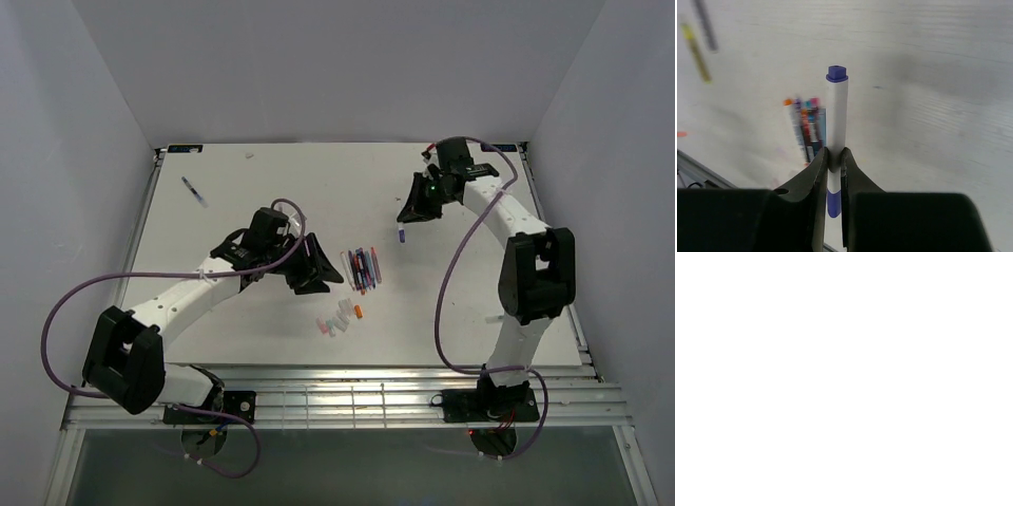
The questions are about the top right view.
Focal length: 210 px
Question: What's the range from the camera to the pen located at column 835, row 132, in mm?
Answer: approximately 128 mm

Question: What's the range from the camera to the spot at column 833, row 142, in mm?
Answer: approximately 132 mm

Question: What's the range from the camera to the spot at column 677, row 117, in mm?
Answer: approximately 557 mm

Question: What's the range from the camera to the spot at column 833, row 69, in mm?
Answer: approximately 113 mm

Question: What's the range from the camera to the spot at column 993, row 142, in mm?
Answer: approximately 189 mm

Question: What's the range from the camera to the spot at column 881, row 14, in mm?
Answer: approximately 195 mm

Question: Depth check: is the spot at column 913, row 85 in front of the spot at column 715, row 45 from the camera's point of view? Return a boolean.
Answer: true

